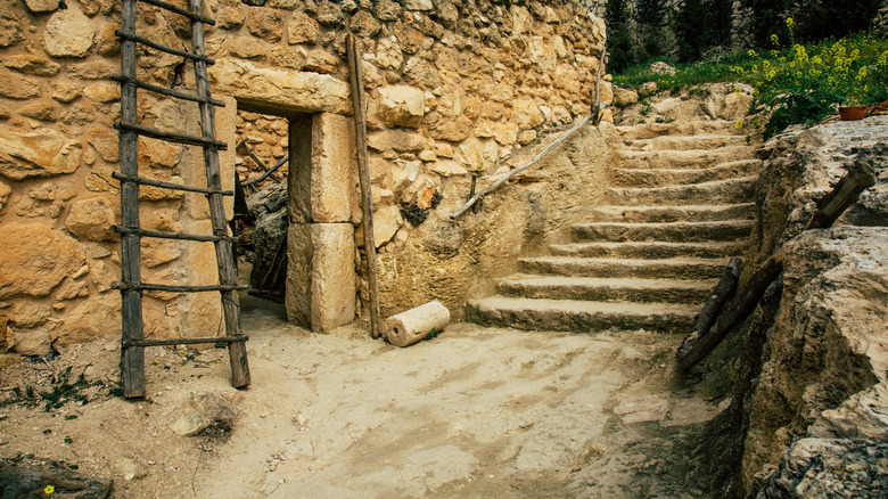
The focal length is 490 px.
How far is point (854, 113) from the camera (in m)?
3.262
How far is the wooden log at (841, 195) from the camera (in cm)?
164.3
